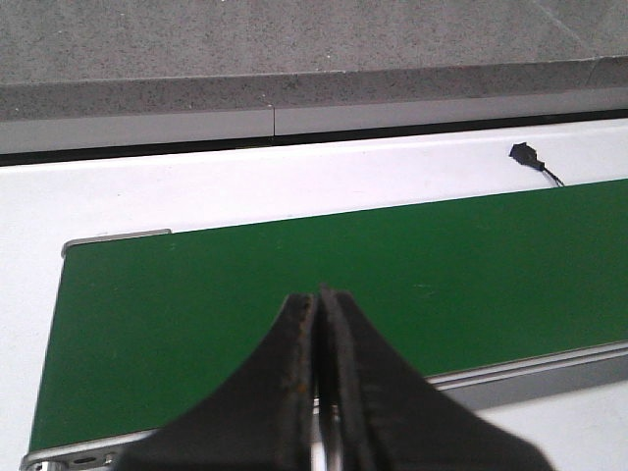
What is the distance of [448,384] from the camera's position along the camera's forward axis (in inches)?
11.95

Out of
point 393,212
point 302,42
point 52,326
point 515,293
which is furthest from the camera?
point 302,42

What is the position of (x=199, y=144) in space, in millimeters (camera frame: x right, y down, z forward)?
(-134, -80, 560)

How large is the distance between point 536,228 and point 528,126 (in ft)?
0.903

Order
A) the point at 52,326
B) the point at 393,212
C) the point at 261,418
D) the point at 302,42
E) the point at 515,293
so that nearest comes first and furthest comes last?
the point at 261,418 < the point at 52,326 < the point at 515,293 < the point at 393,212 < the point at 302,42

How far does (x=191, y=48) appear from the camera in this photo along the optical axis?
52.7cm

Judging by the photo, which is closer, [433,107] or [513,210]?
[513,210]

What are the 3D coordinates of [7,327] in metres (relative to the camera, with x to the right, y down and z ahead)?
(-0.245, 0.090, 0.386)

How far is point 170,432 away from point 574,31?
68.8 cm

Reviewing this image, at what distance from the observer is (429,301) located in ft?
1.123

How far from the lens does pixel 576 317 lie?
1.104ft

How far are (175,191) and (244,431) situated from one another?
0.470 metres

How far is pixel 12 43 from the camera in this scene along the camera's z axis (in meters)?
0.514

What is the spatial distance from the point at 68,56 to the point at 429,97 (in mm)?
393

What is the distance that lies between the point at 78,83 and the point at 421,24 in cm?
39.9

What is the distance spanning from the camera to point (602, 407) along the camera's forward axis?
36.0 centimetres

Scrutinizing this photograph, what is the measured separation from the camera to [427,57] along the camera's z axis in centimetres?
53.8

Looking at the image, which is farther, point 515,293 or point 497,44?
point 497,44

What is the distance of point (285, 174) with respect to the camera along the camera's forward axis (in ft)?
1.757

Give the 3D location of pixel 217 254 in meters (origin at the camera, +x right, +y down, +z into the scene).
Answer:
(-0.074, 0.031, 0.364)

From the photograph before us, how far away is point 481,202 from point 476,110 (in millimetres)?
226

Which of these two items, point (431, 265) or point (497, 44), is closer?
point (431, 265)

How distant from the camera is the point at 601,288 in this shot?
355 mm
